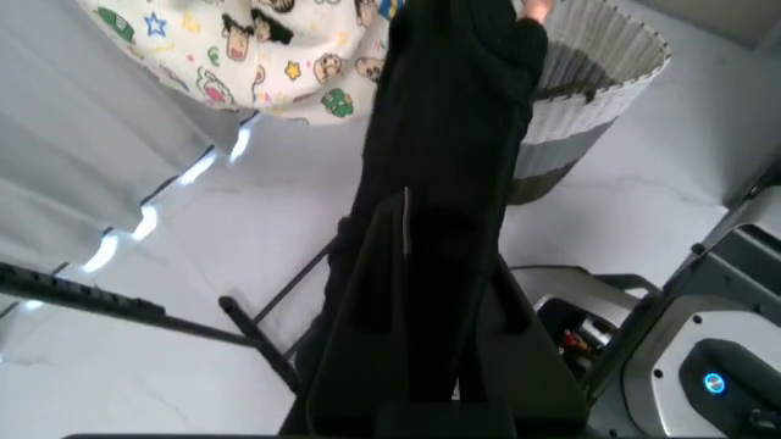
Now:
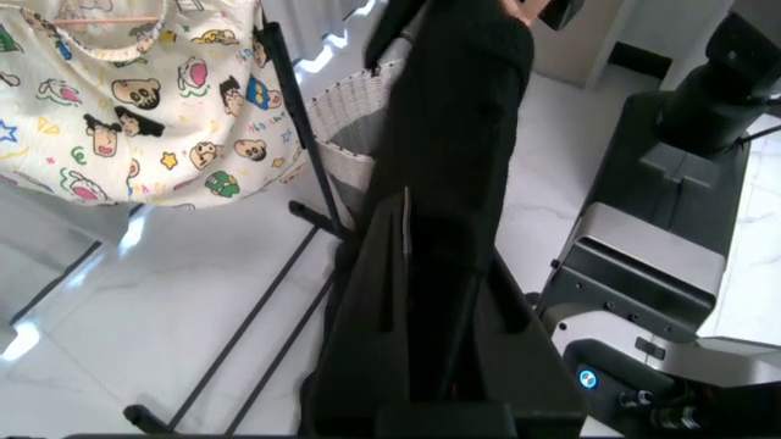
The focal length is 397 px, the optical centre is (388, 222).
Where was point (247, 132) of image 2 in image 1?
[371, 49]
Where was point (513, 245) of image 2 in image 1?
[619, 219]
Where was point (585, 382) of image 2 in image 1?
[710, 386]
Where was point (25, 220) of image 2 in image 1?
[156, 116]
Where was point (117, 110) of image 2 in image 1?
[253, 12]
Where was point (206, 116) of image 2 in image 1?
[336, 27]
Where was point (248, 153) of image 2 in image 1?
[368, 72]
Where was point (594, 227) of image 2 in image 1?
[767, 215]
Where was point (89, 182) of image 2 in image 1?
[220, 84]
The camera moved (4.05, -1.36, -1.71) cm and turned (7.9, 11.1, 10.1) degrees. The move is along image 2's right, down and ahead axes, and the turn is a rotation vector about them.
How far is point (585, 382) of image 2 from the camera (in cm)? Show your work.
Same point in image 1: (710, 386)
Lens distortion: small
Without the rotation = (710, 386) rotated by (-7.9, -11.1, -10.1) degrees = (637, 377)
Disparity in x = 637 - 585 = 52 px
Pixels from centre = 637 - 388 = 249 px
Depth = (focal length * move right - pixels from centre * move ahead) / disparity = (397 * 4.05 - 249 * (-1.71)) / 52 = (1607.85 - (-425.79)) / 52 = 2033.64 / 52 = 39.1 cm
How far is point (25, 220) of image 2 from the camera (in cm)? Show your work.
Same point in image 1: (156, 116)
Lens distortion: small
Without the rotation = (156, 116) rotated by (-7.9, -11.1, -10.1) degrees = (32, 216)
Disparity in x = 32 - 25 = 7 px, too small to triangulate
Depth ≈ 106.4 cm
